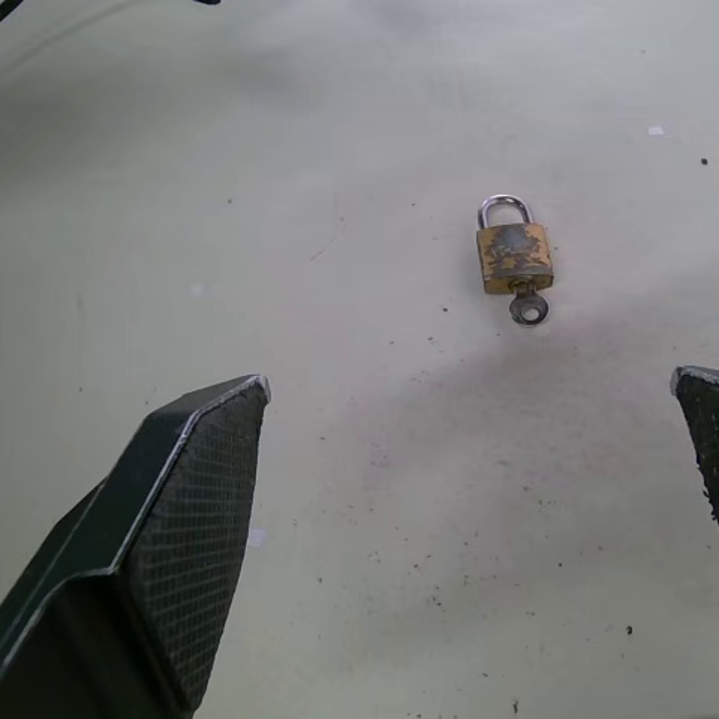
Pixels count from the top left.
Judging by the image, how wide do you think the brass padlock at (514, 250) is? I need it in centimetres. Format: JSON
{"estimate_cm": 2.3}

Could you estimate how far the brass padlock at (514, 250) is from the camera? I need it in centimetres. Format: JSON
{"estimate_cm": 20.0}

